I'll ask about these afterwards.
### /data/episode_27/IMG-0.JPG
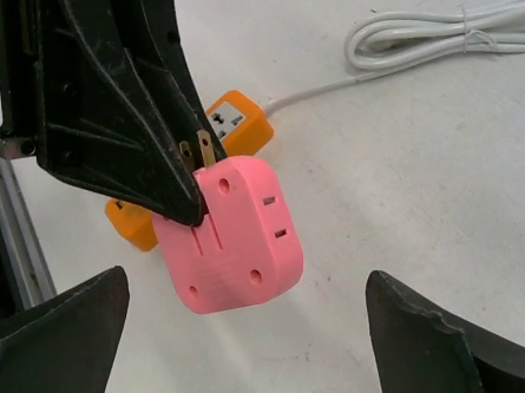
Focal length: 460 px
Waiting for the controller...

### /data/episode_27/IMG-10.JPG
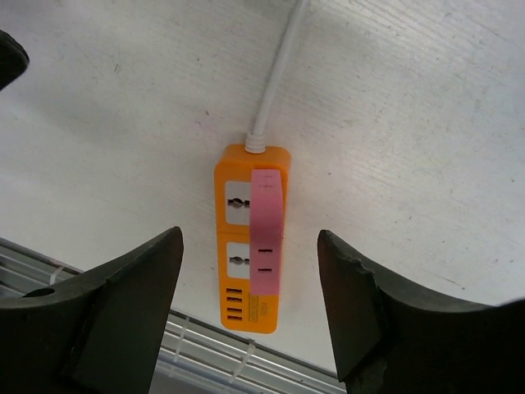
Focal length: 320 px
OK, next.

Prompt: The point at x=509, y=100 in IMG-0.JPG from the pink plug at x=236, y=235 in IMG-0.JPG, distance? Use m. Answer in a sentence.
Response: The estimated distance from the pink plug at x=236, y=235 in IMG-0.JPG to the point at x=509, y=100 in IMG-0.JPG is 0.272 meters.

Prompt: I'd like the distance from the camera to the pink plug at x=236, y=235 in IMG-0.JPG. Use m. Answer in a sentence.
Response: The distance between the lens and the pink plug at x=236, y=235 in IMG-0.JPG is 0.174 meters.

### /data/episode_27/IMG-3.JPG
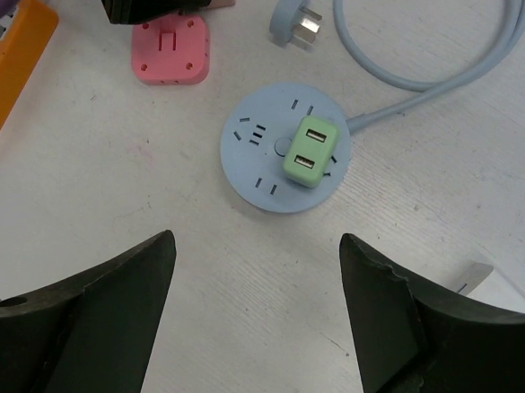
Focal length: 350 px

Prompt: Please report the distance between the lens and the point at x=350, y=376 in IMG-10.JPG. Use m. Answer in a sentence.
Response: Seen from the camera, the point at x=350, y=376 in IMG-10.JPG lies at a depth of 0.095 meters.

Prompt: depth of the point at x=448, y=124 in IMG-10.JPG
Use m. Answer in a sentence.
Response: Looking through the camera, the point at x=448, y=124 in IMG-10.JPG is about 0.206 meters away.

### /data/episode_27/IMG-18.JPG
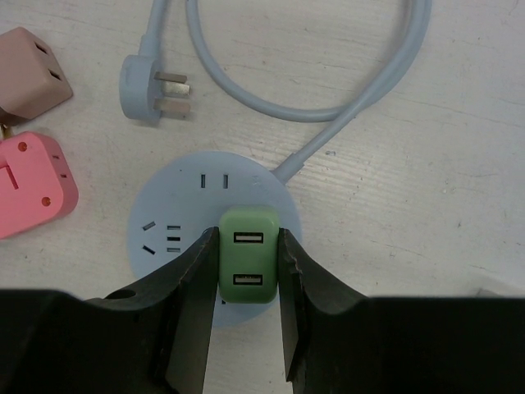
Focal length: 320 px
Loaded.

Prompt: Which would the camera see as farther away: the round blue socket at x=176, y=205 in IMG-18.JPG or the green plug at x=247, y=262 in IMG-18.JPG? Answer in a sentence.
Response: From the camera's viewpoint, the farther of the round blue socket at x=176, y=205 in IMG-18.JPG and the green plug at x=247, y=262 in IMG-18.JPG is the round blue socket.

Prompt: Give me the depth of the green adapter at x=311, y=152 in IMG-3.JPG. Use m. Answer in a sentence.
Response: The green adapter at x=311, y=152 in IMG-3.JPG is at a depth of 0.221 meters.

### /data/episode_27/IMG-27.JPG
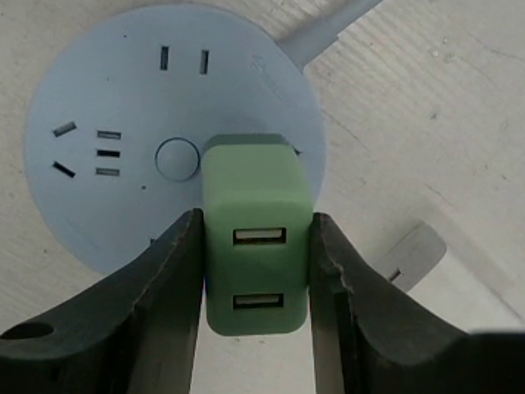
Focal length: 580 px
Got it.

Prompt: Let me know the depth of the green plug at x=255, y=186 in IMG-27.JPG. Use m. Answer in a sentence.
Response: The range from the camera to the green plug at x=255, y=186 in IMG-27.JPG is 0.138 meters.

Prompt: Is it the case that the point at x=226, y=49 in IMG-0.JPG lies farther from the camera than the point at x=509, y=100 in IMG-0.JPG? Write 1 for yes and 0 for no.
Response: 1

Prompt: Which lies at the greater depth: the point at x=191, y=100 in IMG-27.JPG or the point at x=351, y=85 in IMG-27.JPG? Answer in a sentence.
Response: Comparing the point at x=191, y=100 in IMG-27.JPG with the point at x=351, y=85 in IMG-27.JPG, the object at greater depth is the point at x=351, y=85 in IMG-27.JPG.

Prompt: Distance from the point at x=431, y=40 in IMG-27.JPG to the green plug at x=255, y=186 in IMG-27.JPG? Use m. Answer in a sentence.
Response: Taking depth into account, the green plug at x=255, y=186 in IMG-27.JPG and the point at x=431, y=40 in IMG-27.JPG are 0.116 meters apart.

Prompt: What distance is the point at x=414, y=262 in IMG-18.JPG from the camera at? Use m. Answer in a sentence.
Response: The distance from the camera to the point at x=414, y=262 in IMG-18.JPG is 0.210 meters.

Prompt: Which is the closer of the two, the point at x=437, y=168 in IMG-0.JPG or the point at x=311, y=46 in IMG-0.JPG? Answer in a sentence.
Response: Comparing the point at x=437, y=168 in IMG-0.JPG with the point at x=311, y=46 in IMG-0.JPG, the nearer to the camera is the point at x=437, y=168 in IMG-0.JPG.

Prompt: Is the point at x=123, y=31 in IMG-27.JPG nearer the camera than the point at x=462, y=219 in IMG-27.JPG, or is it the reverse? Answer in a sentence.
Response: Of the point at x=123, y=31 in IMG-27.JPG and the point at x=462, y=219 in IMG-27.JPG, nearest the camera position is the point at x=123, y=31 in IMG-27.JPG.

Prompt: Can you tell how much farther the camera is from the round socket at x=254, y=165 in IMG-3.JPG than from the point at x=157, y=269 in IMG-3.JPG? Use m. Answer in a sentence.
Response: The distance from the camera to the round socket at x=254, y=165 in IMG-3.JPG exceeds that to the point at x=157, y=269 in IMG-3.JPG by 0.144 meters.

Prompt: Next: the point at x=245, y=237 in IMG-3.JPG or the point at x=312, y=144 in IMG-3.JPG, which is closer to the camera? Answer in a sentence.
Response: Between the point at x=245, y=237 in IMG-3.JPG and the point at x=312, y=144 in IMG-3.JPG, the one closer to the camera is the point at x=312, y=144 in IMG-3.JPG.

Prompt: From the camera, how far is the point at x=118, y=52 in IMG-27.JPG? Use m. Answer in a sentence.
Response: The range from the camera to the point at x=118, y=52 in IMG-27.JPG is 0.182 meters.

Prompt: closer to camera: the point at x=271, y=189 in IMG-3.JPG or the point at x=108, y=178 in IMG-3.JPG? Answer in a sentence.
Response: For the point at x=271, y=189 in IMG-3.JPG versus the point at x=108, y=178 in IMG-3.JPG, closer to the camera is the point at x=271, y=189 in IMG-3.JPG.

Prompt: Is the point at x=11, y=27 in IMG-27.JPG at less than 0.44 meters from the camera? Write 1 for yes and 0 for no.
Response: 1

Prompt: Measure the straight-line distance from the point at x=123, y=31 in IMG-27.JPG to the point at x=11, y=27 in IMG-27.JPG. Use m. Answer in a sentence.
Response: The Euclidean distance from the point at x=123, y=31 in IMG-27.JPG to the point at x=11, y=27 in IMG-27.JPG measures 0.052 meters.

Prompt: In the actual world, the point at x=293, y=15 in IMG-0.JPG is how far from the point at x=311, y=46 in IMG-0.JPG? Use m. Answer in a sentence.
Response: The direct distance between the point at x=293, y=15 in IMG-0.JPG and the point at x=311, y=46 in IMG-0.JPG works out to 0.055 meters.

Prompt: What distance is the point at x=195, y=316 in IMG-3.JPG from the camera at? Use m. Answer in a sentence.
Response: In camera coordinates, the point at x=195, y=316 in IMG-3.JPG has a depth of 0.303 meters.

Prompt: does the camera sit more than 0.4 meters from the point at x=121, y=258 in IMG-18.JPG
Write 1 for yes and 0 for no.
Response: 0

